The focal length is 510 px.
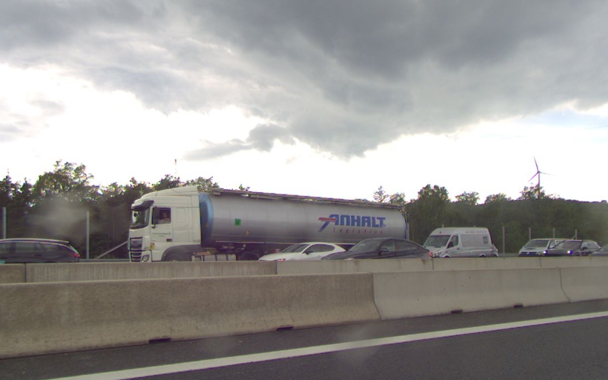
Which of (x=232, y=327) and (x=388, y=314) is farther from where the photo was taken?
(x=388, y=314)

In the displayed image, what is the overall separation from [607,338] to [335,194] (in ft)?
66.2

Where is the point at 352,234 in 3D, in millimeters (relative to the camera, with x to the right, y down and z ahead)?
(2551, 2347, 28003)

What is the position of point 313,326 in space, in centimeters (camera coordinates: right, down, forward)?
(13, 203, 779)

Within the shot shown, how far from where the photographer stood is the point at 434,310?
377 inches

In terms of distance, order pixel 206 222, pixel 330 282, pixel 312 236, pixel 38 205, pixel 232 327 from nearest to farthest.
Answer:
pixel 232 327, pixel 330 282, pixel 206 222, pixel 312 236, pixel 38 205

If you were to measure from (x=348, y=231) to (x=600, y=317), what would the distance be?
18.0 meters

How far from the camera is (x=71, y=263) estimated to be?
9.84m

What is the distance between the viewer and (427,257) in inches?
653

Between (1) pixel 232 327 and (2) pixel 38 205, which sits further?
(2) pixel 38 205

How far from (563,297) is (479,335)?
536 cm

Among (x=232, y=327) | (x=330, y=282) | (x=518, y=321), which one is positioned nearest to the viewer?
(x=232, y=327)

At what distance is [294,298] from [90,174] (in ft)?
220

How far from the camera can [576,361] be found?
637cm

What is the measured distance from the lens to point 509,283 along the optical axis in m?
11.4

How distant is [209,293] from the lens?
695 centimetres

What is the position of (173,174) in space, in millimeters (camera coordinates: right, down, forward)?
(-18528, -2211, 69957)

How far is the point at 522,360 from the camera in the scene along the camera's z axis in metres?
6.24

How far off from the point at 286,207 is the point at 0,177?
190 feet

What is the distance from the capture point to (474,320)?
8.75 metres

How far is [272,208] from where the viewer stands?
24.9m

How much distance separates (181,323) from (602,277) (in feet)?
38.4

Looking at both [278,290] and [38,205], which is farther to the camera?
[38,205]
